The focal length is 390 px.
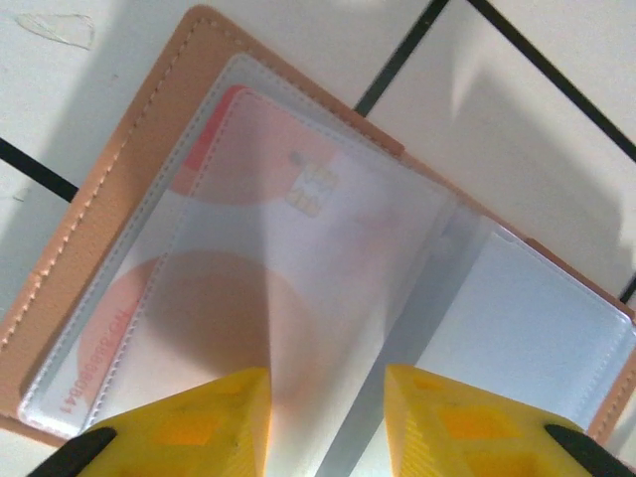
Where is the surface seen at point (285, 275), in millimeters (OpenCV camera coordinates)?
(-8, 8, 97)

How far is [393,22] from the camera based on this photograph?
9.9 centimetres

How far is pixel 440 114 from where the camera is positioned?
0.103 m

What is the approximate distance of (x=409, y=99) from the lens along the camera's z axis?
10.2cm

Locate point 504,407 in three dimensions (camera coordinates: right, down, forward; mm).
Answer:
(33, 29, 68)

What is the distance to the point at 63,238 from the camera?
0.291ft

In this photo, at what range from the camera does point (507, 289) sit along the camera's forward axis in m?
0.109

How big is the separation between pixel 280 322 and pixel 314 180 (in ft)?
0.119

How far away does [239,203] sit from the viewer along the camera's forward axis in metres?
0.095

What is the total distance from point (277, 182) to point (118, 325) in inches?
2.00

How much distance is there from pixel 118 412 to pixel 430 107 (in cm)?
10.9

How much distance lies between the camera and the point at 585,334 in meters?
0.117

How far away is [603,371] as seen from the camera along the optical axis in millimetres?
120

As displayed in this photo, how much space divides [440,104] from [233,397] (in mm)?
87

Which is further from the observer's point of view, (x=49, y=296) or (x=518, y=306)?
(x=518, y=306)

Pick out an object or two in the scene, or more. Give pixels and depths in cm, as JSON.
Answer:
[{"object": "card holder", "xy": [318, 279], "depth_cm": 9.8}]

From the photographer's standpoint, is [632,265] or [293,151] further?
[632,265]
